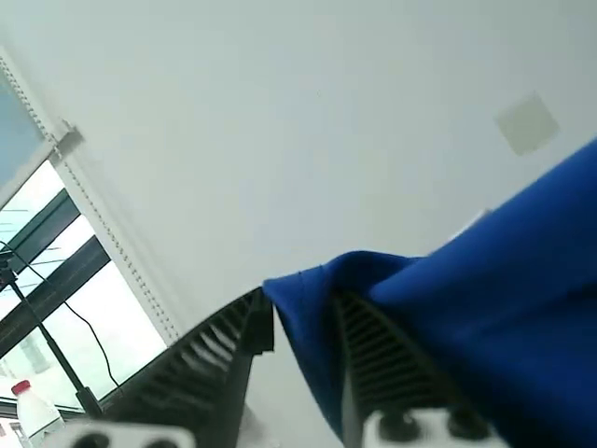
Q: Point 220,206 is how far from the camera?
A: From where the picture was taken, point 220,206 is about 67.7 centimetres away.
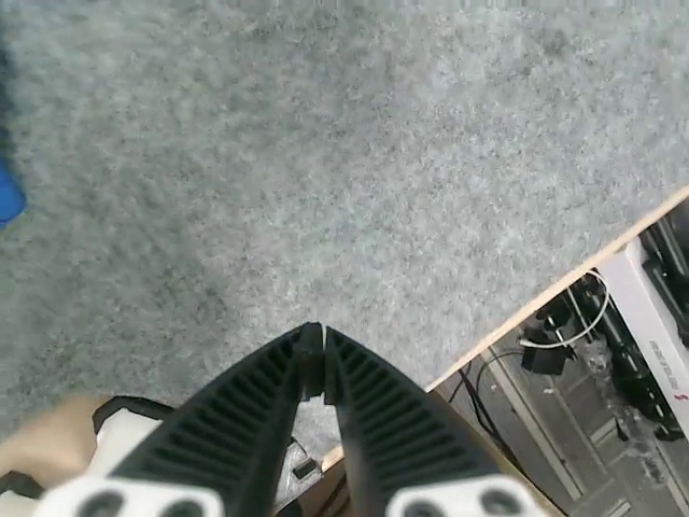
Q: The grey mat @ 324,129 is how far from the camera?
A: From where the picture was taken, the grey mat @ 324,129 is about 20.9 centimetres away.
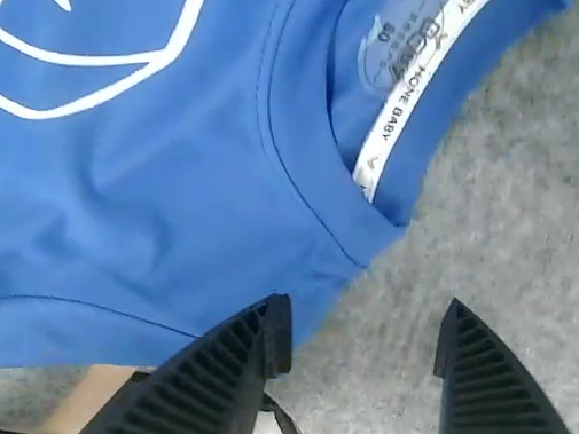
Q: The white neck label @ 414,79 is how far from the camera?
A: From where the picture was taken, the white neck label @ 414,79 is about 17.7 centimetres away.
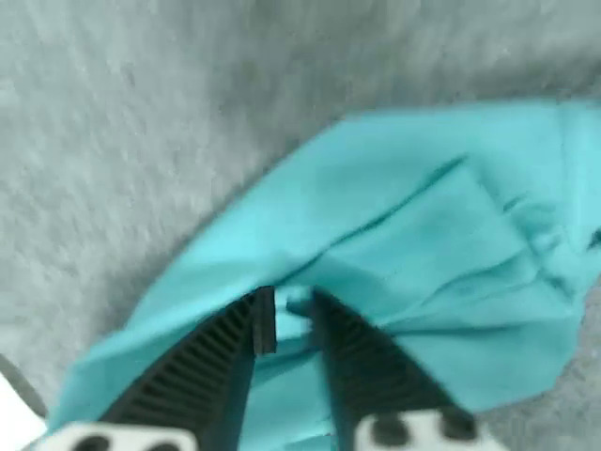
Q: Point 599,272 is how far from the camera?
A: From where the picture was taken, point 599,272 is about 15.9 centimetres away.
